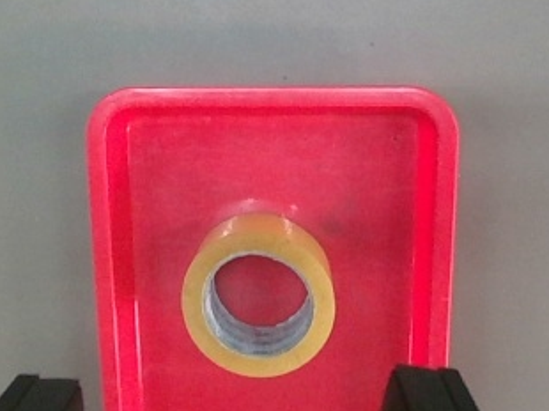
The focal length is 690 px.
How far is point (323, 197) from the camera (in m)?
0.524
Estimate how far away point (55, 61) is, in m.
0.510
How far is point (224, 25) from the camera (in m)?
0.501
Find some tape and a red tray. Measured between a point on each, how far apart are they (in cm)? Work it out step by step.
Tape: at (247, 349), depth ≈ 50.8 cm
Red tray: at (356, 163), depth ≈ 51.7 cm
Difference in the image plane ≈ 16.0 cm
Depth difference = 51.7 - 50.8 = 0.9 cm
Distance = sqrt(difference in the image plane^2 + depth difference^2) = sqrt(16.0^2 + 0.9^2) = 16.0 cm
